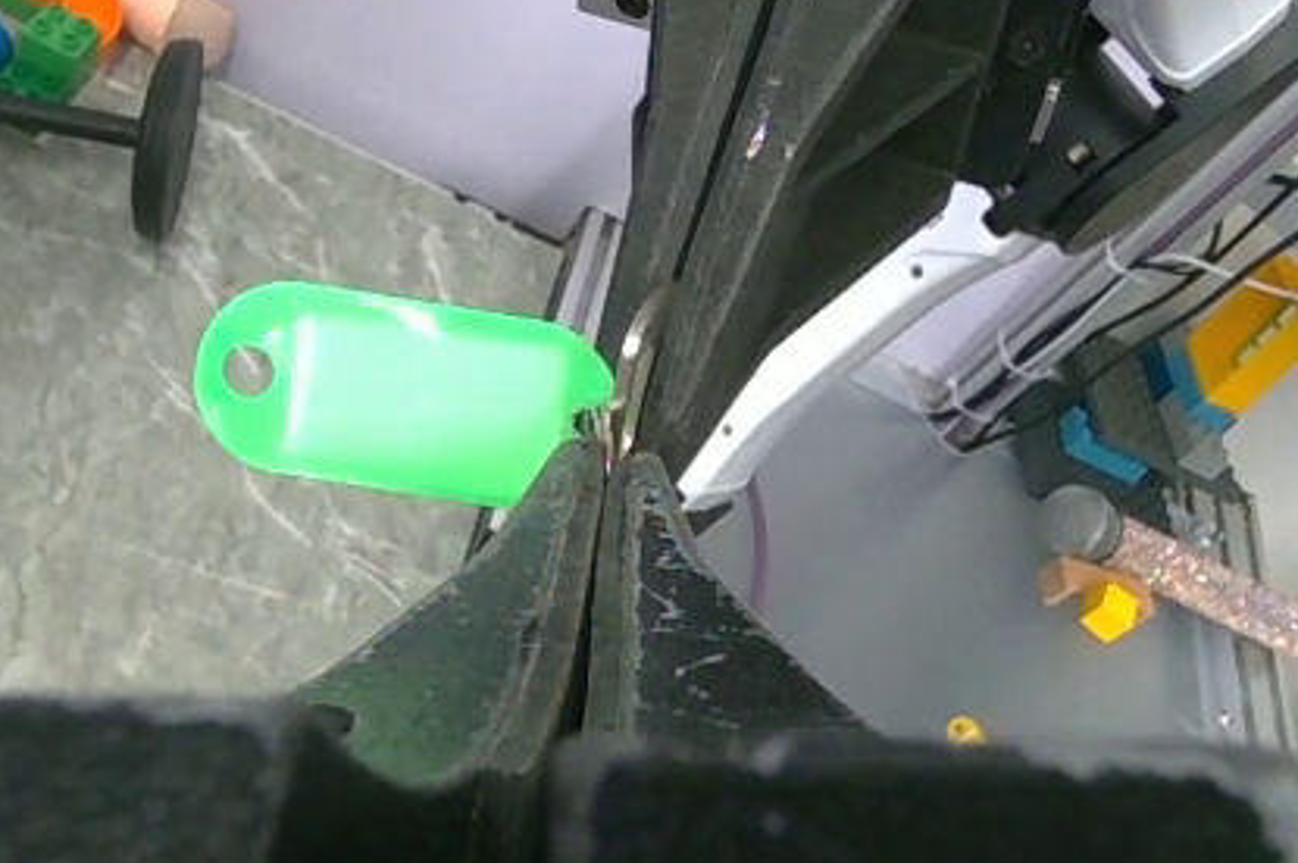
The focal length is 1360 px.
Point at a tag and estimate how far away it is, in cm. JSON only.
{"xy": [383, 392], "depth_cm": 14.8}
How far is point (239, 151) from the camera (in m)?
0.818
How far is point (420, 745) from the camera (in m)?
0.072
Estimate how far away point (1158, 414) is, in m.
1.000
